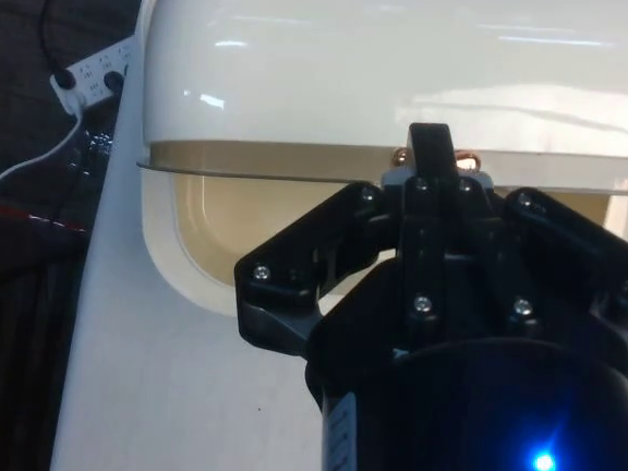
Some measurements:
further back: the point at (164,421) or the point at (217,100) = point at (164,421)
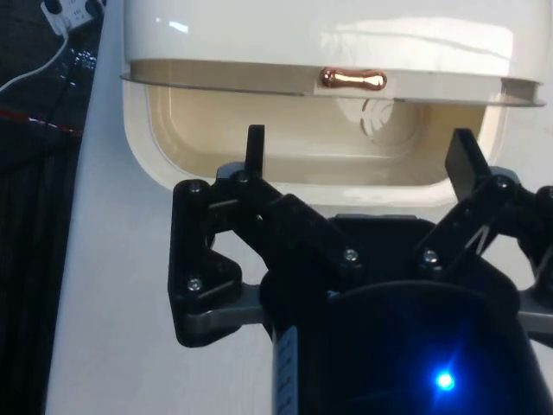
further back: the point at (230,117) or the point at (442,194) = point at (230,117)
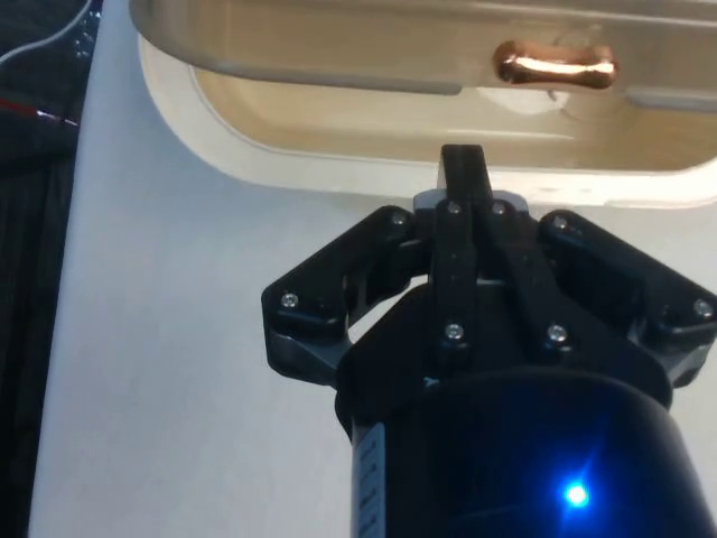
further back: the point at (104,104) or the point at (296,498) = point at (296,498)
